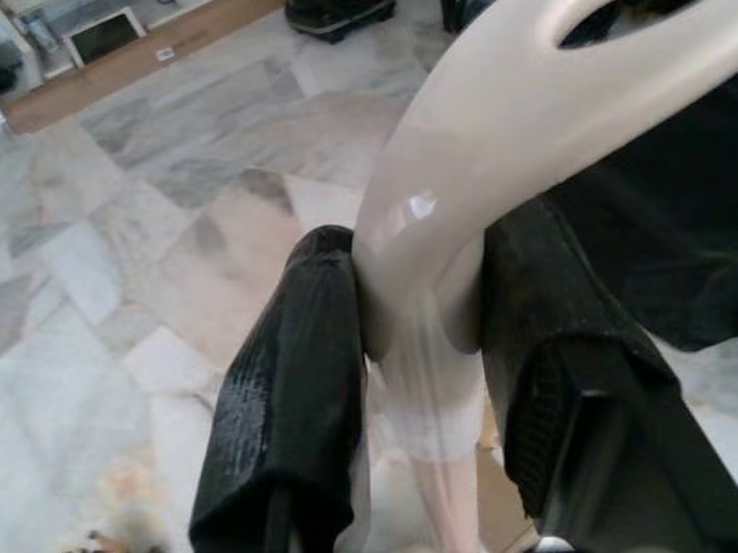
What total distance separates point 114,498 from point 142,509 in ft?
0.193

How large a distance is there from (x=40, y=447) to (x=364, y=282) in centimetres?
112.5

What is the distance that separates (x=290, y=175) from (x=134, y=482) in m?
0.723

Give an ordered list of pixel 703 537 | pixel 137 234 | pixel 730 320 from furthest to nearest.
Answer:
pixel 137 234, pixel 730 320, pixel 703 537

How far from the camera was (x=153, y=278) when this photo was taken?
1.182 meters

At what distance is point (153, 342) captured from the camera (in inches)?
42.28

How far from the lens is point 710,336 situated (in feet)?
2.737

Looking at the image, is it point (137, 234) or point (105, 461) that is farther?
point (137, 234)

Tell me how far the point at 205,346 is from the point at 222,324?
0.175ft

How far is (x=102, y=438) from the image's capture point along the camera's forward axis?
0.970 metres

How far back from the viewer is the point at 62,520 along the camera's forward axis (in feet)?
2.940

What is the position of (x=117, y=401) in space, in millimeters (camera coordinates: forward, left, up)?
(1008, 463, -231)

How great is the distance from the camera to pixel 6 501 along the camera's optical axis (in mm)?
936

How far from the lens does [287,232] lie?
3.853ft

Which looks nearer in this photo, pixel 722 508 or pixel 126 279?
pixel 722 508

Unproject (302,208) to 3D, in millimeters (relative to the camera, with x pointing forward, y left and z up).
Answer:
(1212, 148, 151)

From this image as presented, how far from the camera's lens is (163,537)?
0.845 metres

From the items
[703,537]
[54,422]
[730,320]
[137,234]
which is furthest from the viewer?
[137,234]

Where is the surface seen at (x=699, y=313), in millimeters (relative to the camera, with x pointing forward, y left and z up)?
(796, -479, -53)

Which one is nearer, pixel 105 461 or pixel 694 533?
pixel 694 533

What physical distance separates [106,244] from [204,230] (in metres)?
0.255

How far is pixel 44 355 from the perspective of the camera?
1121 millimetres

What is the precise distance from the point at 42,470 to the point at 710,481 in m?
1.114
